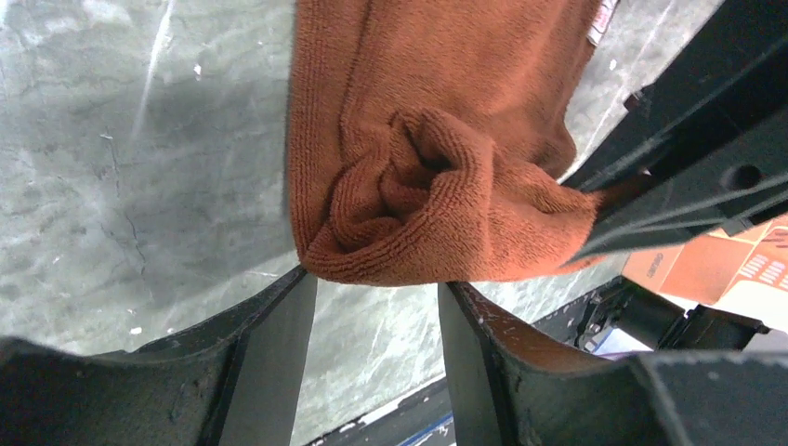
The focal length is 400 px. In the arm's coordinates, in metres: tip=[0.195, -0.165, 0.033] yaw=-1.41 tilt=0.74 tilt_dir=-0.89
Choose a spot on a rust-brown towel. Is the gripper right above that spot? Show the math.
Rust-brown towel: at (430, 146)
Spot straight below the gripper: (332, 235)
Offset right in the image ≈ 0.022 m
Offset up in the image ≈ 0.045 m
Image right, in the arm's axes = (cos(yaw), sin(yaw)) = (cos(-1.41), sin(-1.41)) = (0.160, -0.987)
Image up, in the arm's axes = (-sin(yaw), cos(yaw)) = (0.987, 0.160)
Move = offset right × image right + offset up × image up = 0.022 × (0.160, -0.987) + 0.045 × (0.987, 0.160) = (0.048, -0.015) m
Target = tip + move = (0.195, -0.165) + (0.048, -0.015) = (0.243, -0.180) m
Length of the move = √(0.048² + (-0.015)²) = 0.050 m
Lined up (within 0.02 m)? 0.050 ≥ 0.02, so no
